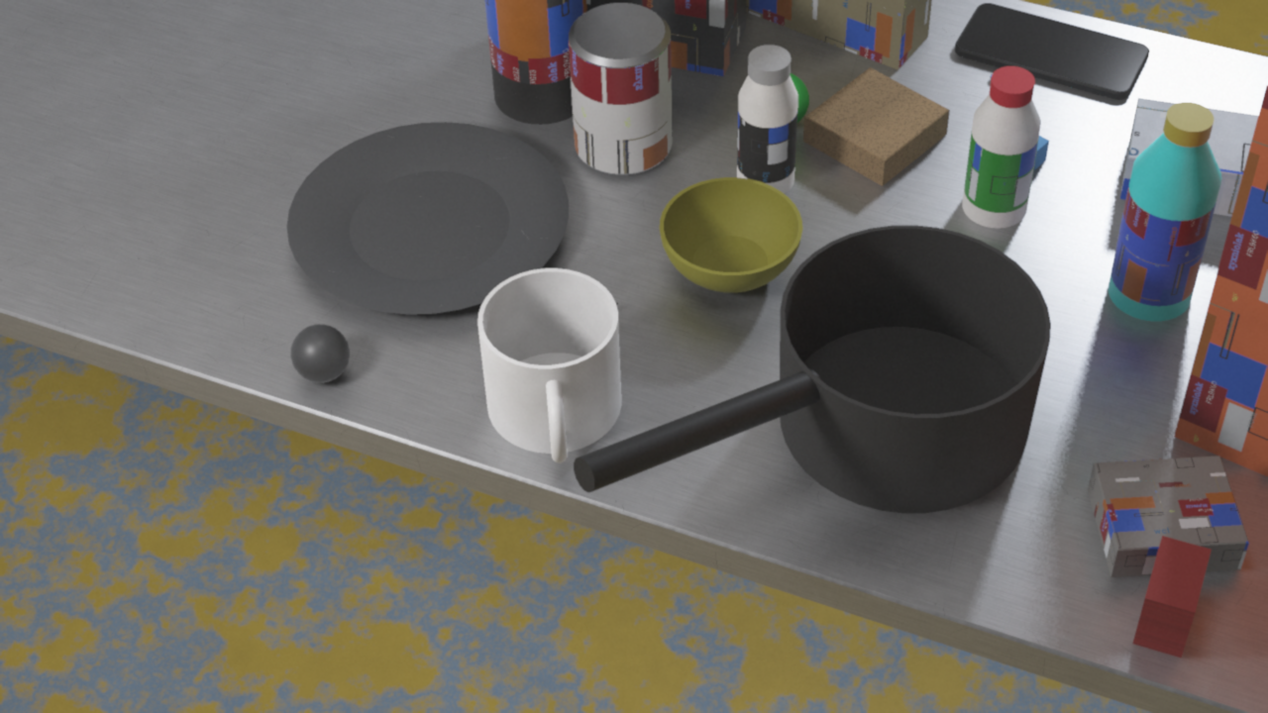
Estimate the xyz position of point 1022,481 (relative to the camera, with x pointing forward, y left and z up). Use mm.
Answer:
(1301, -251, -81)

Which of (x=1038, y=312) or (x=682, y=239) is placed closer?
(x=1038, y=312)

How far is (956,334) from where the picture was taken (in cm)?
138.0

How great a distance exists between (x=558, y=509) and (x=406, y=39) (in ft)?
1.62

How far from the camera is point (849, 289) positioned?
135.7 cm

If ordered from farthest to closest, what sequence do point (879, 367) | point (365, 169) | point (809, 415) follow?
1. point (365, 169)
2. point (879, 367)
3. point (809, 415)

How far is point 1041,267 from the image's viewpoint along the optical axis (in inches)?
56.47

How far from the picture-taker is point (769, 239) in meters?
1.45

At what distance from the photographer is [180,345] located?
140.2 cm

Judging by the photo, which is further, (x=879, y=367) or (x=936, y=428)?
(x=879, y=367)

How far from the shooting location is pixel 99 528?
7.226 feet

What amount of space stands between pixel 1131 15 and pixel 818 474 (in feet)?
5.51

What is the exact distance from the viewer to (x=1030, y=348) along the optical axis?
1.31 metres

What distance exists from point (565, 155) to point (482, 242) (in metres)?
0.11

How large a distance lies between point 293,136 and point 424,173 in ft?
0.38

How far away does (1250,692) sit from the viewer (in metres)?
1.19

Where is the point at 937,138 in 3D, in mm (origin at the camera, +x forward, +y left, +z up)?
(1525, -230, 165)
